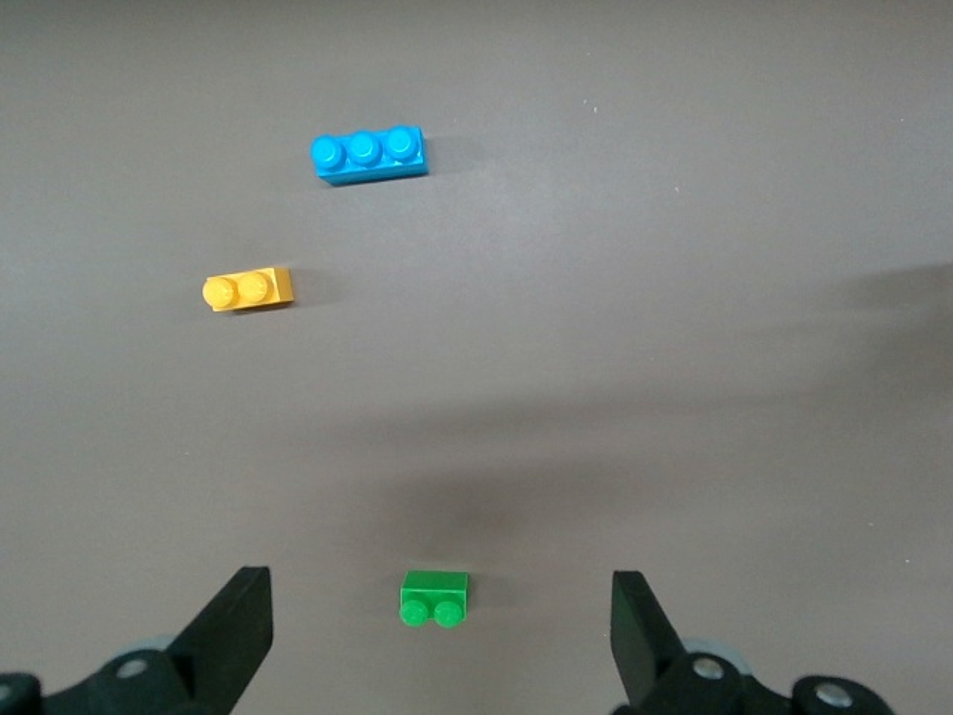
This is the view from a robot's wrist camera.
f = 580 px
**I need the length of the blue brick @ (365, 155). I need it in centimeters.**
It comes to about 9.2 centimetres.

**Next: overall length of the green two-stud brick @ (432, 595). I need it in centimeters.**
6.2 centimetres.

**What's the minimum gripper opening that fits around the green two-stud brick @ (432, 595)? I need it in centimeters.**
Roughly 4.2 centimetres.

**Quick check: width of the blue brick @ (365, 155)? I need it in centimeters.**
My estimate is 4.4 centimetres.

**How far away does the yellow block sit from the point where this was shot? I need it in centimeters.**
It's 50.0 centimetres away.

